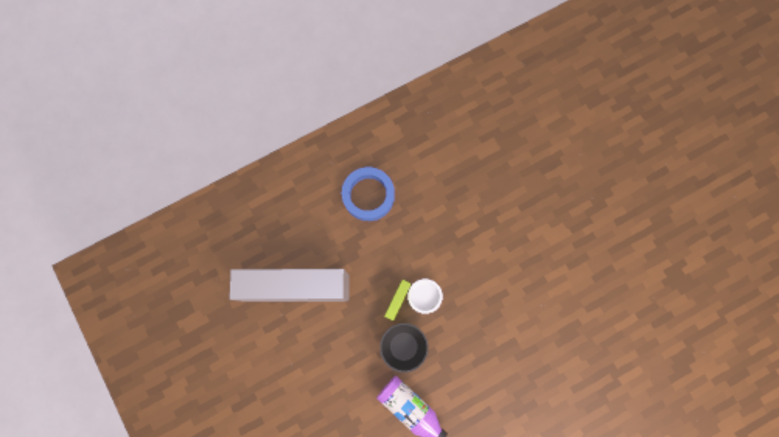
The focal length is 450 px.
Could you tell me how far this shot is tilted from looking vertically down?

13 deg

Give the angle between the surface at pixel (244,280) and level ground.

0 deg

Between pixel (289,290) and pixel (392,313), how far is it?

7.6 inches

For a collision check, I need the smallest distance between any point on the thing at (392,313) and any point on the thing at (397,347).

0.4 inches

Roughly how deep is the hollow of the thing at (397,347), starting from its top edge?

1.7 inches

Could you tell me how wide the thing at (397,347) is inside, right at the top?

3.3 inches

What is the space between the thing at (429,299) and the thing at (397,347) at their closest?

1.3 inches

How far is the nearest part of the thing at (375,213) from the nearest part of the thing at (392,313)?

5.5 inches

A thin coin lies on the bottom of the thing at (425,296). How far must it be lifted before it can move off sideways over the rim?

0.6 inches

